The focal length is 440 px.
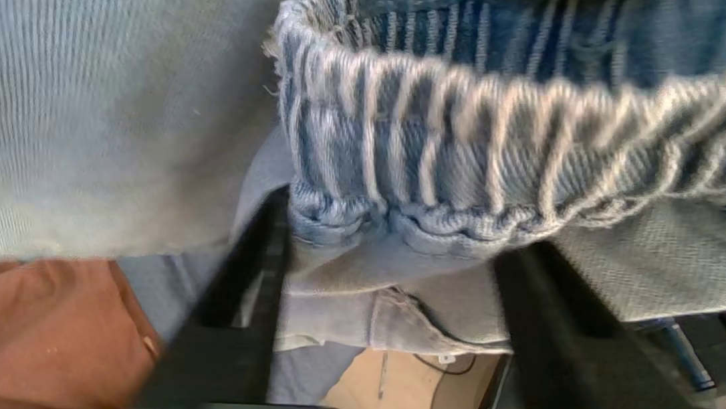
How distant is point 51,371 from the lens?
0.303 meters

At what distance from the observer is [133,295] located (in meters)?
0.365

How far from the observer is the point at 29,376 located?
293 mm

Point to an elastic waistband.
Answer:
(462,162)

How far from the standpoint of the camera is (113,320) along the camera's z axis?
347 millimetres

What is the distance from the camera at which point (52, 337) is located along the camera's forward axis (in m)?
0.308

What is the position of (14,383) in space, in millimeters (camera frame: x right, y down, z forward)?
(-238, 122, 288)

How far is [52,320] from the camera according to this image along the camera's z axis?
0.312 metres

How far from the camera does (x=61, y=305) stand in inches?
12.59

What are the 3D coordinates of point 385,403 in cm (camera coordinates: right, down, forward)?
(6.1, 54.2, 117.1)

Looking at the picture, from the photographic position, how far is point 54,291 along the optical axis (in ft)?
1.055
